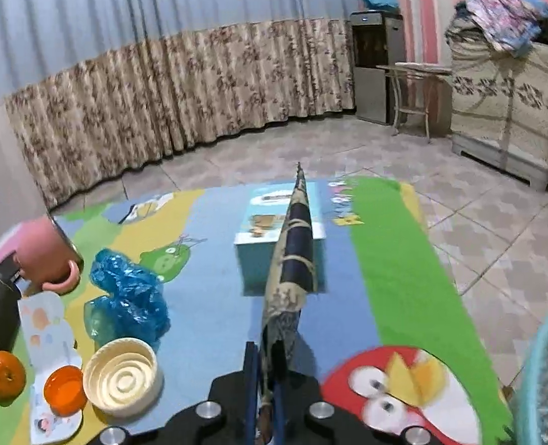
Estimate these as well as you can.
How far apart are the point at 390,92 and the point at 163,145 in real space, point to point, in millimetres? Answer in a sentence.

Measured point to point, the point at 390,92 and the point at 163,145 are 1890 millimetres apart.

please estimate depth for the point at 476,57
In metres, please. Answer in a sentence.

The distance between the lens and the point at 476,57 is 1.385 metres.

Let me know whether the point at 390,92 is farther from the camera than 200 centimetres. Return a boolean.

true

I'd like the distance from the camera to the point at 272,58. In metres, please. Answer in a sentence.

Measured from the camera, the point at 272,58 is 2.356 metres away.

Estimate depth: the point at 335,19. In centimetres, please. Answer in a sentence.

The distance from the camera to the point at 335,19 is 237.3 centimetres.

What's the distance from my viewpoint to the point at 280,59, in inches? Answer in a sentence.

The distance between the lens and the point at 280,59 is 94.0 inches.

